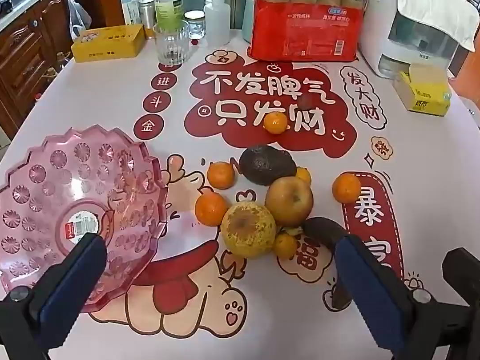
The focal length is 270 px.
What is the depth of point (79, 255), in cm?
9.0
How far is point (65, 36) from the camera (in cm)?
157.3
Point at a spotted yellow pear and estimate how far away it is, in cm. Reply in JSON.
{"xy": [248, 229], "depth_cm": 31.2}
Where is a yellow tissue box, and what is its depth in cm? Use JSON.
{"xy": [424, 93], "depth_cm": 49.8}
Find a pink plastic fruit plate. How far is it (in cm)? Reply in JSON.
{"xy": [42, 213], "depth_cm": 35.7}
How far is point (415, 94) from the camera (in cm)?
49.8
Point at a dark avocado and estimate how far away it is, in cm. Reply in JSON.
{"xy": [266, 165], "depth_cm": 38.0}
